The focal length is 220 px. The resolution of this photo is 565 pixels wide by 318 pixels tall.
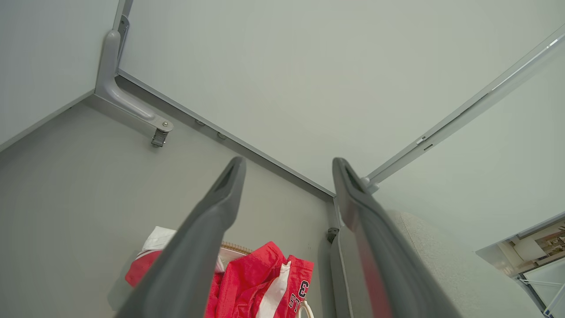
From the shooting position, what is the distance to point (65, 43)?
375 mm

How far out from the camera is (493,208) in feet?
3.300

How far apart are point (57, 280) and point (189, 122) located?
0.576 meters

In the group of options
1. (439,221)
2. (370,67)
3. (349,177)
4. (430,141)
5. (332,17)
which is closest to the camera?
(349,177)

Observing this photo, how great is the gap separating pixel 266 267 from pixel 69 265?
0.378 m

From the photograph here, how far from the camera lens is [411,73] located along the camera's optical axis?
2.102ft

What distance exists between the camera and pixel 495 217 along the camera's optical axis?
1.045 meters

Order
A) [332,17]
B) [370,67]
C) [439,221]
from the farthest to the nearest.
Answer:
[439,221], [370,67], [332,17]

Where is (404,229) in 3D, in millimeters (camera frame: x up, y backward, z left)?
(-221, -591, -343)

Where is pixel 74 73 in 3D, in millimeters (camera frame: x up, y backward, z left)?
(167, -444, 453)

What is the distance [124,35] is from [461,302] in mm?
1086

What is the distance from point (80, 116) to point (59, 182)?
216mm

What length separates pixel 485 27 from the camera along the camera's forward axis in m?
0.552

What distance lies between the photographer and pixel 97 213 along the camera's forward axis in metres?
0.460

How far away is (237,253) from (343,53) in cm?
58.7

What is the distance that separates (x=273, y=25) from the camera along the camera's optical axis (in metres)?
0.572

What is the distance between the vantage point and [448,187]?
0.928m

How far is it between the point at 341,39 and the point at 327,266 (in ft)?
2.465

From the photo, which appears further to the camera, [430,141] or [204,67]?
[430,141]

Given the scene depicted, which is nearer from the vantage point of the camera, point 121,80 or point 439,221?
point 121,80

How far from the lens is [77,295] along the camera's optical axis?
35.9 centimetres

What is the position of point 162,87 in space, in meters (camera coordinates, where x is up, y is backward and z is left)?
(0.206, -0.684, 0.388)

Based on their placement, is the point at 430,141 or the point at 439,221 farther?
the point at 439,221
